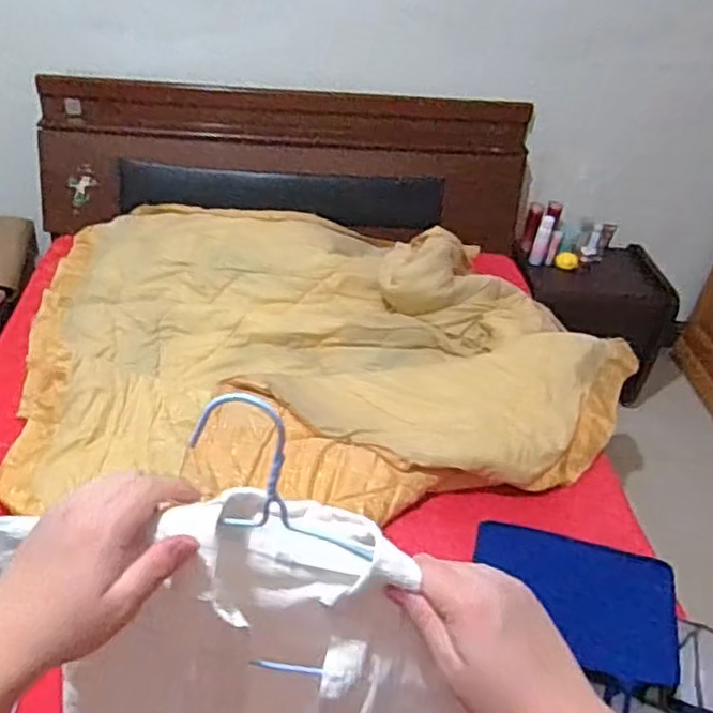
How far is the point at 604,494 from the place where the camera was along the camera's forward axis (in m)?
1.683

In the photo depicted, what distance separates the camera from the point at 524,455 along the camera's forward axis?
1560mm

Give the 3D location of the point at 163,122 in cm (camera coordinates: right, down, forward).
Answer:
(-62.7, -75.6, 225.8)

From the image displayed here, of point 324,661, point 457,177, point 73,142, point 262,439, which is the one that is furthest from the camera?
point 457,177

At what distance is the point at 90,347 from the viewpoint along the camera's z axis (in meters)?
1.788

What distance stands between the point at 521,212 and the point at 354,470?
139.7cm

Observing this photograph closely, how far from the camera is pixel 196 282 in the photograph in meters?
1.993

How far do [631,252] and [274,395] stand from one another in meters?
1.587

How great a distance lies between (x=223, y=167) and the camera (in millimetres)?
2351

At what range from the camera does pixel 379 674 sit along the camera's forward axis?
50.8 cm

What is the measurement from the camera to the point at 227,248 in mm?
2076

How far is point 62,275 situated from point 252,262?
570mm

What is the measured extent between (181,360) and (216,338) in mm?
116

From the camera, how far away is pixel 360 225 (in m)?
2.395

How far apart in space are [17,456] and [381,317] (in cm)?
104.6

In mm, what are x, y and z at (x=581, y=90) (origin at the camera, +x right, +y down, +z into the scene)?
(747, -892, 2482)

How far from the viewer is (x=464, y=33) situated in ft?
8.142

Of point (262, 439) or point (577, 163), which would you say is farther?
point (577, 163)

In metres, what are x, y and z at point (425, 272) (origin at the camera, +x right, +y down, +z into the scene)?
(0.180, -0.224, 1.928)

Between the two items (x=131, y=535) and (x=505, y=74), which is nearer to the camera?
(x=131, y=535)

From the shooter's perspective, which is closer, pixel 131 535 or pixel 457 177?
pixel 131 535

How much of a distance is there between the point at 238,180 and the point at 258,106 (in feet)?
0.801

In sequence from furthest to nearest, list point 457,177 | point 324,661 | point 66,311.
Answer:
point 457,177 > point 66,311 > point 324,661
